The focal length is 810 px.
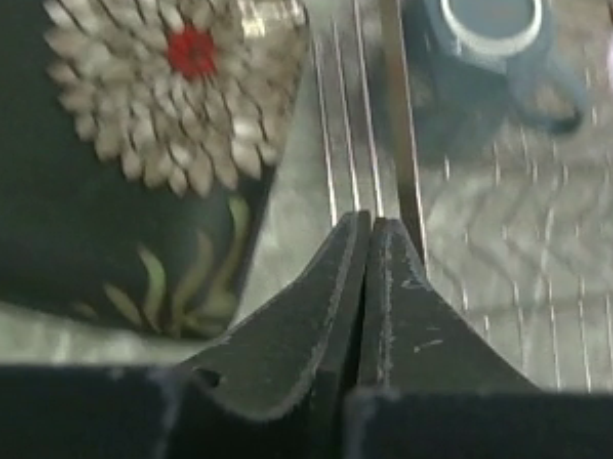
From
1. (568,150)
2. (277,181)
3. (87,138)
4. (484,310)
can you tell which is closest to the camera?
(87,138)

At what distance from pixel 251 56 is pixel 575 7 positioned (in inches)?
12.73

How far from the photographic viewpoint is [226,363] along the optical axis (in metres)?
0.084

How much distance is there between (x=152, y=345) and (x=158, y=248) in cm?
4.4

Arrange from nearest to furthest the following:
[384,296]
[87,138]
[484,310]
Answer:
[384,296] < [87,138] < [484,310]

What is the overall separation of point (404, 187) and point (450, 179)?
0.524 ft

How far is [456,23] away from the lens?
350mm

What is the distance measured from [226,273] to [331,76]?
0.144 meters

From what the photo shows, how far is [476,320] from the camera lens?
50.4 cm

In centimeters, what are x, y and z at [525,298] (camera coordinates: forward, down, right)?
(53.0, 4.6, 14.7)

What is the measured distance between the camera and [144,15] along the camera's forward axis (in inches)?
15.54

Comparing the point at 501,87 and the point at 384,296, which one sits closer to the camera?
the point at 384,296

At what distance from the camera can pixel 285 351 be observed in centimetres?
8.7

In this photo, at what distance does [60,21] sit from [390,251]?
0.297 m

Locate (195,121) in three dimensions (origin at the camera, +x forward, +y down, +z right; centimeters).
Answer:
(40.2, -5.4, -5.4)

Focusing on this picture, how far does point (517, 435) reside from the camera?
3.3cm

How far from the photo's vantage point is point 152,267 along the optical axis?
37.8cm

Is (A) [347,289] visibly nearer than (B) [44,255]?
Yes

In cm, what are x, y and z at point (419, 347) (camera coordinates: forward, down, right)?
(8.7, 1.2, 1.2)

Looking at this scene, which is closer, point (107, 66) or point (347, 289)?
point (347, 289)

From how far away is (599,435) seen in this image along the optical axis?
32mm

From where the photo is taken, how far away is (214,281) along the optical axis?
38.5 cm
